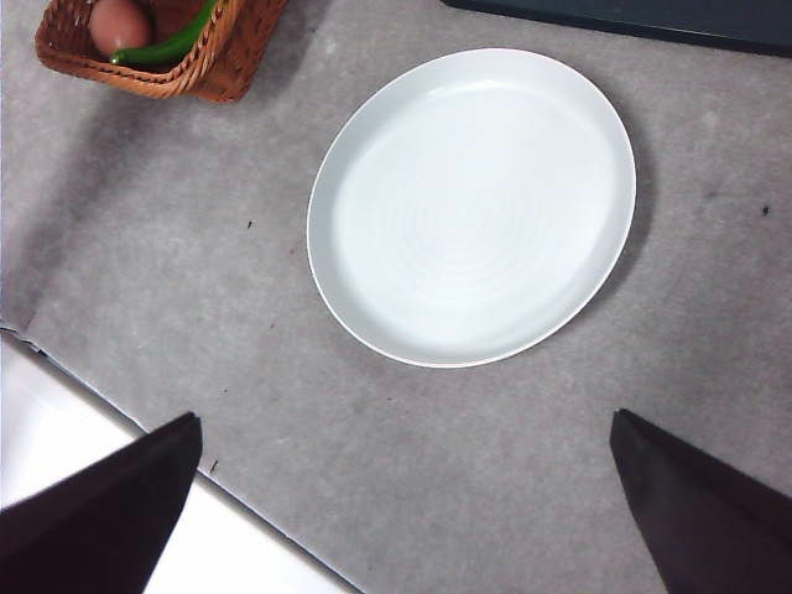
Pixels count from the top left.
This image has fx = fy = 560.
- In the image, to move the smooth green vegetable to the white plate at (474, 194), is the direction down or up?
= down
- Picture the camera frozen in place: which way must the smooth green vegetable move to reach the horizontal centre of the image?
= right
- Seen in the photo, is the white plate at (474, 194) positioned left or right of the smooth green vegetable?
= right
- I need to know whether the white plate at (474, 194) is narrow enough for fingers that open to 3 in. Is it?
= No
